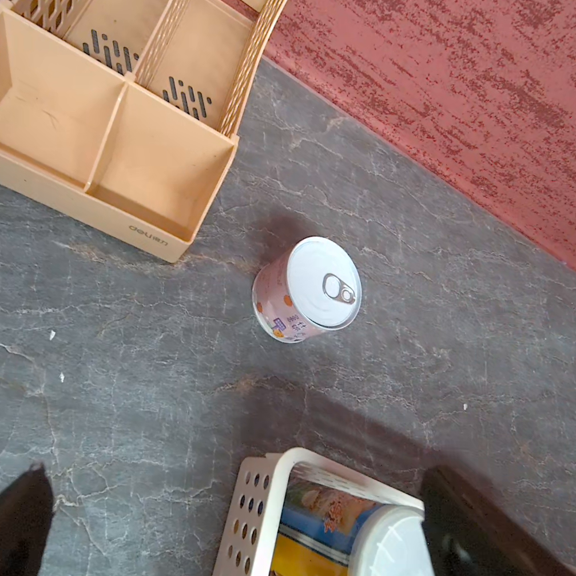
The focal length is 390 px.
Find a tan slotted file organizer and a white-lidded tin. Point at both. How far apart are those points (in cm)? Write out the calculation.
Tan slotted file organizer: pixel (78, 91), depth ≈ 26.8 cm
White-lidded tin: pixel (306, 289), depth ≈ 31.1 cm
Offset across the image ≈ 21.2 cm
Depth offset = 31.1 - 26.8 = 4.3 cm
Total distance = √(offset across the image² + depth offset²) = √(21.2² + 4.3²) = 21.6 cm
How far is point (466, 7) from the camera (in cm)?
39.4
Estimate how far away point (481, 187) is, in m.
0.58
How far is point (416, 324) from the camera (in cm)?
43.6
